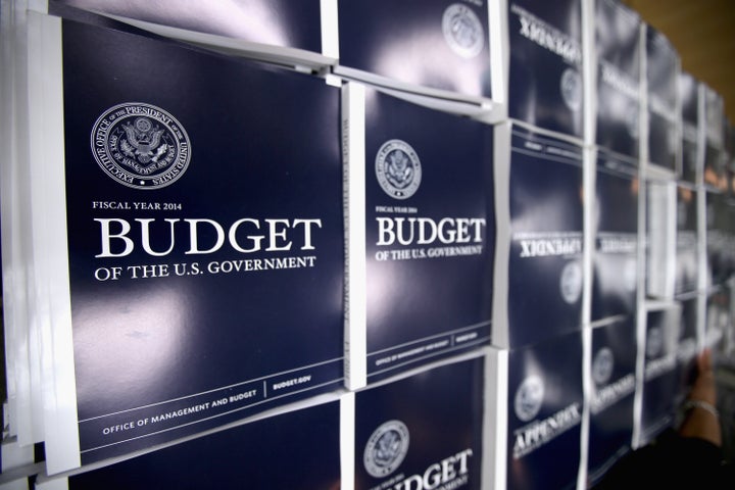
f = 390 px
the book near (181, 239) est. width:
8.3 inches
